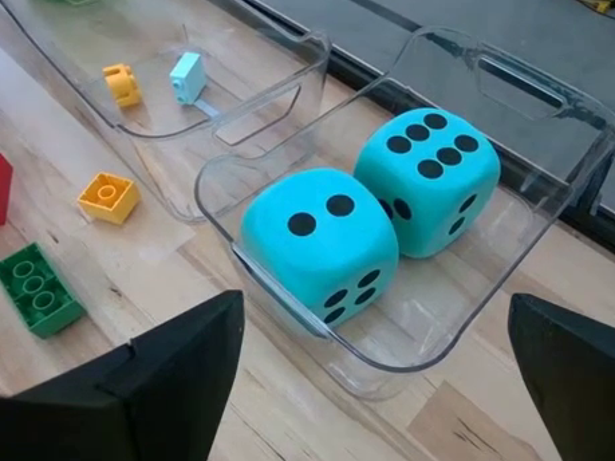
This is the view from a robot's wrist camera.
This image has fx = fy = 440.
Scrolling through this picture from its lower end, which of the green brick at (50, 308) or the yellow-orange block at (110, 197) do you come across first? The green brick.
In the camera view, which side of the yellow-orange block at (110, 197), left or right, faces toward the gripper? Right.
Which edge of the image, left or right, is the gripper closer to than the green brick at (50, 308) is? Right.
